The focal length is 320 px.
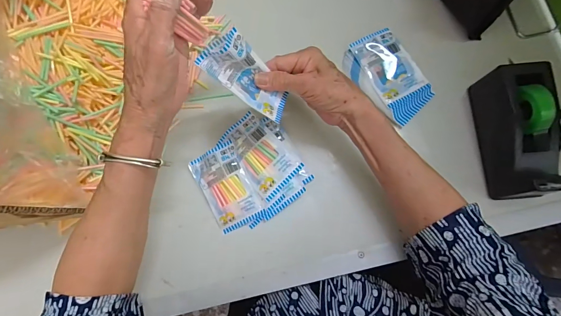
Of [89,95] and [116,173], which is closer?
[116,173]

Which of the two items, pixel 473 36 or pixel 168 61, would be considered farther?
pixel 473 36

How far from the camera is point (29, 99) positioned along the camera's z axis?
31.4 cm

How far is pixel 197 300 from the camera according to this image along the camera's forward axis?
395mm

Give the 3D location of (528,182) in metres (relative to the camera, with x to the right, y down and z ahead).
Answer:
(0.269, 0.026, 0.348)

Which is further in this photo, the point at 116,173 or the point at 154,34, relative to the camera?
the point at 116,173

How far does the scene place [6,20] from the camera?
1.315ft

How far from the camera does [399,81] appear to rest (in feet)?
1.415

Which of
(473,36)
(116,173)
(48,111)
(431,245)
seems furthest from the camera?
(473,36)

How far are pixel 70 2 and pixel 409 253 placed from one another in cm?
54.5

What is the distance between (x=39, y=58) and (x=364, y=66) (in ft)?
1.387

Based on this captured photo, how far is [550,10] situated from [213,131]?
0.482 m

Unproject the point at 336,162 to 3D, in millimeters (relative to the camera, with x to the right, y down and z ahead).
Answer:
(73, 6, 416)

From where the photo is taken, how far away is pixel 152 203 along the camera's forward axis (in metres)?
0.409

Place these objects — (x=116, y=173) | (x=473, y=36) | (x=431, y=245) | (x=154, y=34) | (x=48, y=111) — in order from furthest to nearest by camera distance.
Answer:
(x=473, y=36) > (x=48, y=111) > (x=431, y=245) > (x=116, y=173) > (x=154, y=34)

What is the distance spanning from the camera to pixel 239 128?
1.345ft

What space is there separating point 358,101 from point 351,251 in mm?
188

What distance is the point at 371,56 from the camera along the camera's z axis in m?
0.431

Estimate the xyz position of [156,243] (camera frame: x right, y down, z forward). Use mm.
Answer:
(-159, 110, 405)

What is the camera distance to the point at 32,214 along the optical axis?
0.971ft

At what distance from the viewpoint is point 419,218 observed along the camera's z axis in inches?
12.99

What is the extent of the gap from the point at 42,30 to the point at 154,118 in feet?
0.887

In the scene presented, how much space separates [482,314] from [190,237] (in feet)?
1.046
